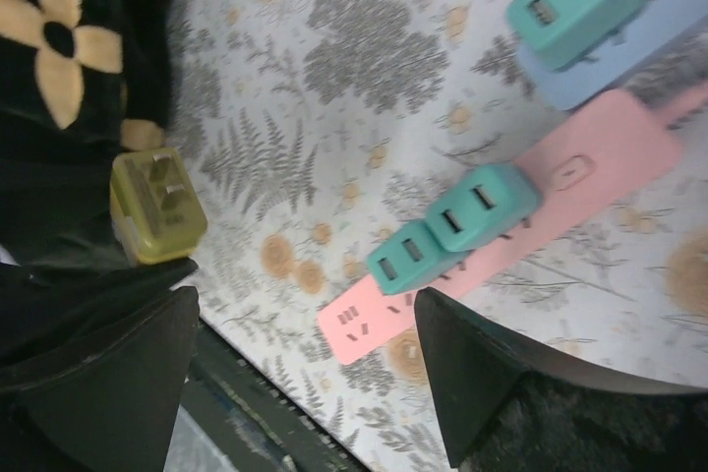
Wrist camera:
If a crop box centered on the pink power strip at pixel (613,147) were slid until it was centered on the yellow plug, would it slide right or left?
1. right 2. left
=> 2
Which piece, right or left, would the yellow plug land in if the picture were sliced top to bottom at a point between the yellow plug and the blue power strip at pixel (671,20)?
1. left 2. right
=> 1
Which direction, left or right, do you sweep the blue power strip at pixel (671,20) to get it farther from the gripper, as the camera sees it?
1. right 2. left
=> 1
